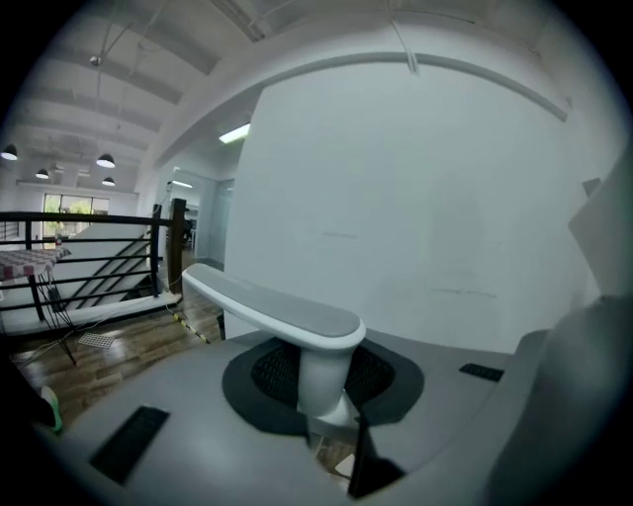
Input: What's the range from the camera to the surface at (318, 280) (m)? Roughly is fine. Digits only.
Output: 0.61
Input: Estimate how far from the lens the surface at (263, 212) is. Report lengths in m. Roughly is fine. Digits only.
Output: 0.69
Input: What's the z-distance of the surface at (216, 265) from the camera (m)? Roughly is fine. Digits only.
Output: 3.29
Input: State how much farther from the camera the surface at (188, 205) is than the surface at (254, 208). Report lengths in m. Roughly is fine. Digits only.
Output: 3.16
Input: How far back from the lens is the surface at (319, 278) (m)? Roughly is fine. Digits only.
Output: 0.60
Input: How far does the surface at (319, 278) sit from the surface at (216, 265) (m)? Roughly is fine. Digits only.
Output: 3.70
Input: I need to know if the surface at (406, 204) is closer than 1 m to the camera. Yes or no?
Output: Yes.
